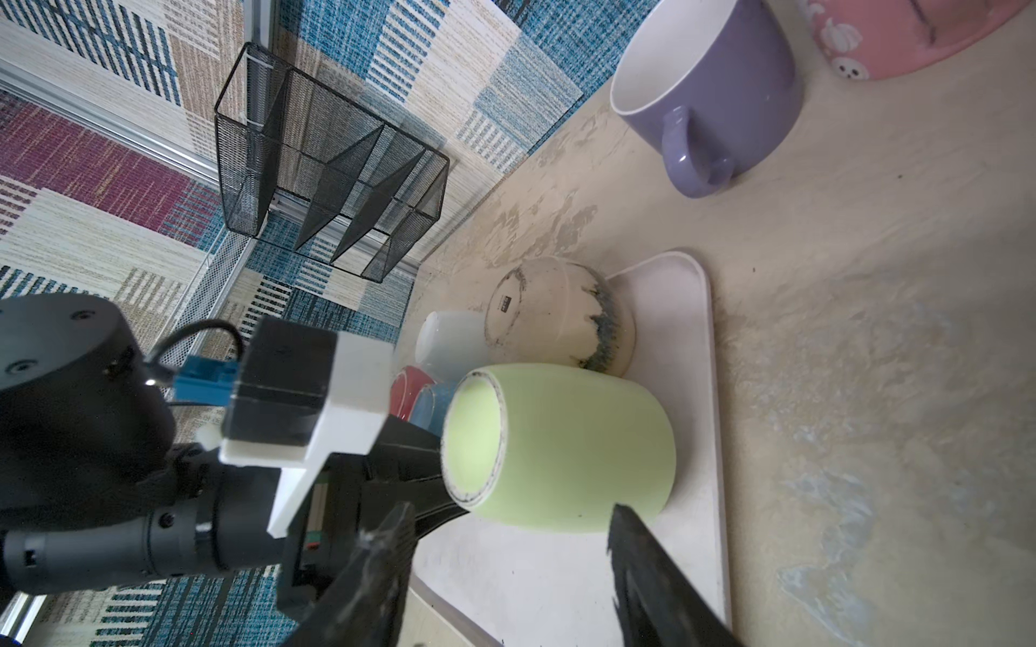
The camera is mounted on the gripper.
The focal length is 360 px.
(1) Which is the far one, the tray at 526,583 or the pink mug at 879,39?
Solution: The tray is further.
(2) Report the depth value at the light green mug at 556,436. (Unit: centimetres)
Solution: Somewhere near 16.7 centimetres.
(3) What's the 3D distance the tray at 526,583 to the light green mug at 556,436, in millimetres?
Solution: Around 182 millimetres.
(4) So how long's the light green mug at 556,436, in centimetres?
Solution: Estimated 12.4 centimetres.
